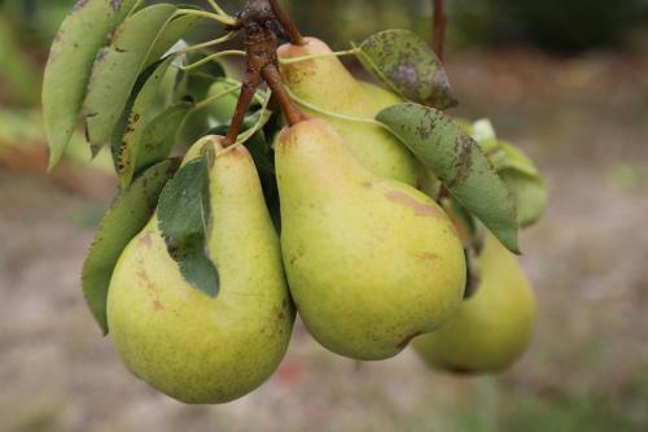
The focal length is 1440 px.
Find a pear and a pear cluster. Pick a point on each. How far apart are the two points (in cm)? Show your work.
Pear: pixel (196, 319), depth ≈ 55.2 cm
Pear cluster: pixel (318, 257), depth ≈ 55.2 cm
Offset in the image plane ≈ 5.2 cm
Depth offset = 55.2 − 55.2 = 0.0 cm
Total distance = √(offset in the image plane² + depth offset²) = √(5.2² + 0.0²) = 5.2 cm
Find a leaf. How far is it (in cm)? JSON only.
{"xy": [121, 235], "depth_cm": 59.8}
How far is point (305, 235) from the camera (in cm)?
55.8
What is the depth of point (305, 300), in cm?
55.7
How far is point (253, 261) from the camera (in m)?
0.562
